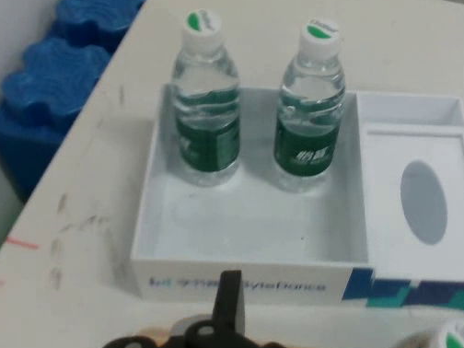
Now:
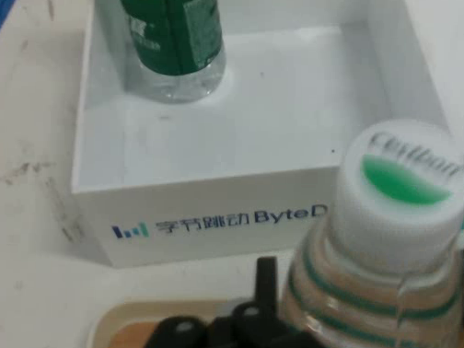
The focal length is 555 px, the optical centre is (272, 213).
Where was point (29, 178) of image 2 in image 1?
[94, 227]
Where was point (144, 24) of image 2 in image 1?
[189, 141]
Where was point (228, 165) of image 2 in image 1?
[230, 238]
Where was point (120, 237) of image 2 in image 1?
[152, 284]
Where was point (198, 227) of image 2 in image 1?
[203, 285]
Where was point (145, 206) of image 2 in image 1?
[173, 270]
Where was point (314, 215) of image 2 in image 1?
[278, 288]
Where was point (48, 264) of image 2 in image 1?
[101, 291]
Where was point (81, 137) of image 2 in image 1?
[140, 222]
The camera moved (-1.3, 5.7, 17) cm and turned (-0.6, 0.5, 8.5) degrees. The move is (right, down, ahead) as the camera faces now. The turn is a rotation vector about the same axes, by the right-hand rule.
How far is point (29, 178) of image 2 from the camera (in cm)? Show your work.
Match in image 1: (94, 227)
Lens distortion: small
With the camera's turn undone = (94, 227) rotated by (0.6, -0.5, -8.5) degrees = (92, 248)
Disparity in y = 248 - 178 = 70 px
Pixels from centre = 248 - 213 = 35 px
Depth = (focal length · move down - pixels from centre · move ahead) / disparity = (555 · 5.7 - 35 · 17) / 70 = (3163.5 - 595) / 70 = 2568.5 / 70 = 36.7 cm
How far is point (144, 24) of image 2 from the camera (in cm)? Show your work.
Match in image 1: (189, 141)
Lens distortion: small
With the camera's turn undone = (189, 141) rotated by (0.6, -0.5, -8.5) degrees = (174, 148)
Disparity in y = 148 - 24 = 124 px
Pixels from centre = 148 - 213 = -65 px
Depth = (focal length · move down - pixels from centre · move ahead) / disparity = (555 · 5.7 - (-65) · 17) / 124 = (3163.5 - (-1105)) / 124 = 4268.5 / 124 = 34.4 cm
